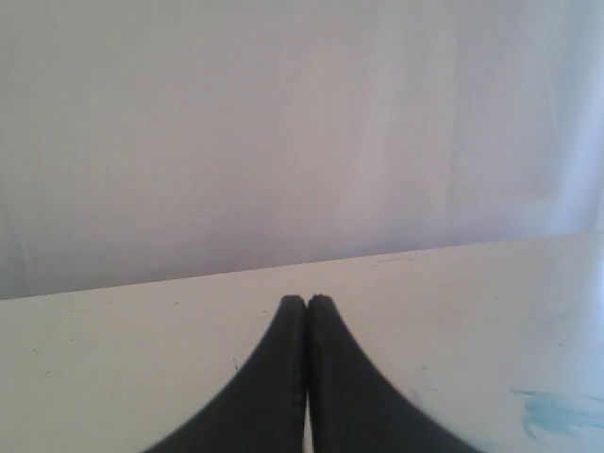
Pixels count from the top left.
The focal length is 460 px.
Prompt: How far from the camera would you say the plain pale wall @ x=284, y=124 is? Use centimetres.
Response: About 76.8 cm.

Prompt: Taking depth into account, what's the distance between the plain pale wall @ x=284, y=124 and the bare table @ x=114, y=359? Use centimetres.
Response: About 42.8 cm.

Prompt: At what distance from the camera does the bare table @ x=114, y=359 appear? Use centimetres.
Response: About 54.8 cm.

